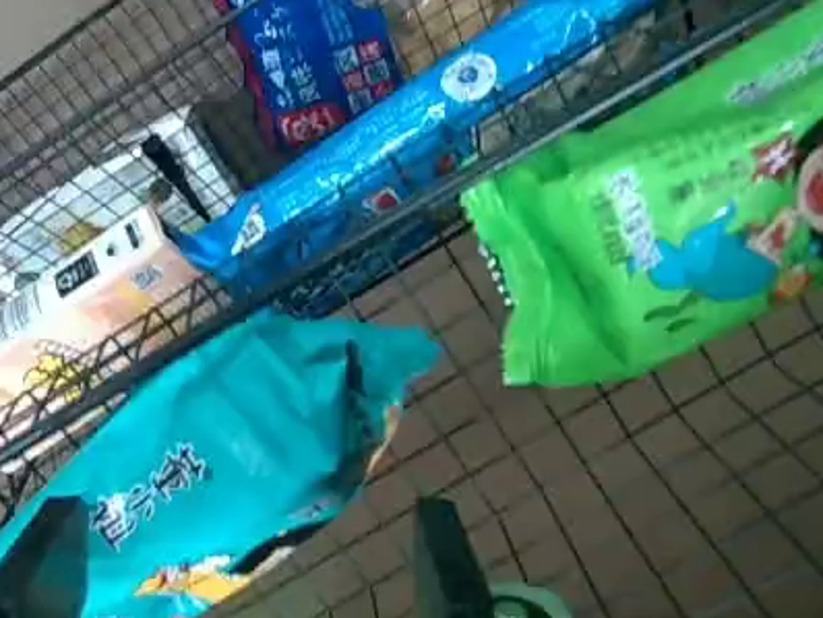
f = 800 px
The side-to-side move that centers the gripper on the teal chips near (x=222, y=455) is 0.6 centimetres to the left.
Relative to the camera, the teal chips near (x=222, y=455) sits at a depth of 14.8 centimetres.
